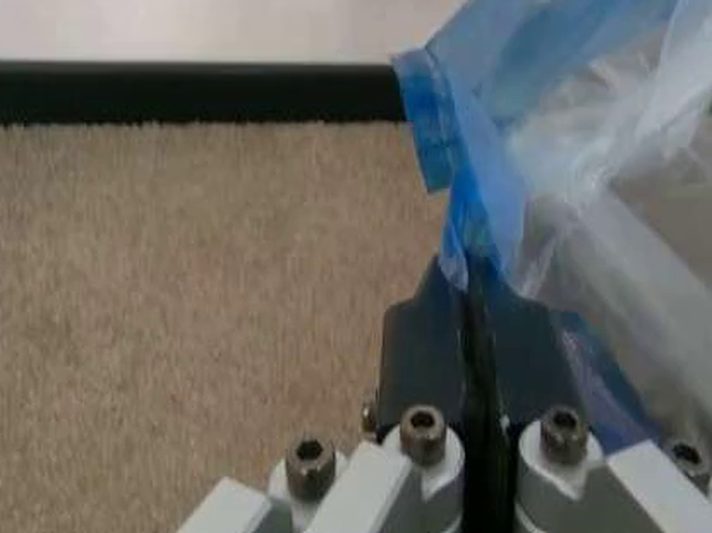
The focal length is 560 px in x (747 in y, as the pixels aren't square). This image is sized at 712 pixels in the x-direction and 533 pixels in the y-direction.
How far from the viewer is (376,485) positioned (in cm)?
7.6

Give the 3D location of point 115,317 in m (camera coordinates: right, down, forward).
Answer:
(-0.184, 0.030, 0.450)

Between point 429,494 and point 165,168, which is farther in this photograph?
point 165,168

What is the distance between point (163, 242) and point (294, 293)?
116 millimetres

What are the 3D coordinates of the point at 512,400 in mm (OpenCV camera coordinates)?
(27, 17, 92)

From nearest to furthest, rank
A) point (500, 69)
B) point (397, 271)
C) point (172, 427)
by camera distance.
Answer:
point (500, 69) → point (172, 427) → point (397, 271)

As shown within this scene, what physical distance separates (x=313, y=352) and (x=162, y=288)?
129 mm

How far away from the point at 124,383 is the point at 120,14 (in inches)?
9.32

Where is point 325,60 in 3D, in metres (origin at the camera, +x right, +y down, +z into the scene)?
(-0.027, -0.148, 0.543)

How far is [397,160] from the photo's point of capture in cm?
56.4

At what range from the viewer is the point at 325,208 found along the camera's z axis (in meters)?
0.53

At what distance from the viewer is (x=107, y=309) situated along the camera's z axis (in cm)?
45.3

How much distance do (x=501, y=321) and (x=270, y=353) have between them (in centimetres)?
35.2

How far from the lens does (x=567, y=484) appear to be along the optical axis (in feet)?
0.26

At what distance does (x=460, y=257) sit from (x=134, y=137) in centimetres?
48.2

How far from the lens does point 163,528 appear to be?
375 mm

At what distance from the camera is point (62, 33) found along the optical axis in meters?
0.50

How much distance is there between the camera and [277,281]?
0.48m

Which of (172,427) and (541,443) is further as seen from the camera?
(172,427)

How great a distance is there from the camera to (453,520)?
3.47 inches

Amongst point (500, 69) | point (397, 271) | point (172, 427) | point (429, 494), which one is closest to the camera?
point (429, 494)

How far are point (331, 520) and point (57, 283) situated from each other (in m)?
0.45

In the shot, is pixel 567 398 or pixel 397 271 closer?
pixel 567 398
